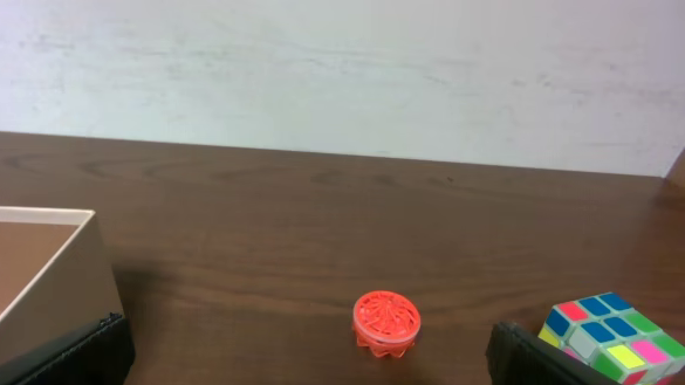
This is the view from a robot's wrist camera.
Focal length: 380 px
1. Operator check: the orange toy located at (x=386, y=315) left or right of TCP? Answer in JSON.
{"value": "right"}
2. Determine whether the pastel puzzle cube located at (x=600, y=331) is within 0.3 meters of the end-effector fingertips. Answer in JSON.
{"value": true}
